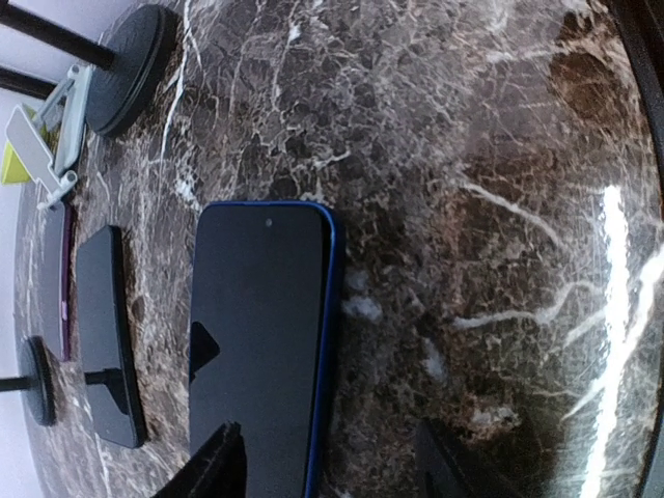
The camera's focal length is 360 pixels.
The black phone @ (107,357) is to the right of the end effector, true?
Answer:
No
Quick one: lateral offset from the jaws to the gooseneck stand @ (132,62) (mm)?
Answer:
For the gooseneck stand @ (132,62): 133 mm to the left.
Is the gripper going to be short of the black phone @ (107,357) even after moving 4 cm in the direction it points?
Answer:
Yes
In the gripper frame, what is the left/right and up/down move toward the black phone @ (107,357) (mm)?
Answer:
In the gripper's frame, pointing the fingers straight at the black phone @ (107,357) calls for a shift of 142 mm to the left and 54 mm down.
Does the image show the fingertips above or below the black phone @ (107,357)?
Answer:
In the image, the fingertips are below the black phone @ (107,357).
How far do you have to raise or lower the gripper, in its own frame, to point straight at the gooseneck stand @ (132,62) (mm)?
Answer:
For the arm to point straight at the gooseneck stand @ (132,62), its up/down shift in the gripper frame is 124 mm up.
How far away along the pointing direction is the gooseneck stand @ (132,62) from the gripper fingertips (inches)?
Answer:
About 6.6 in.
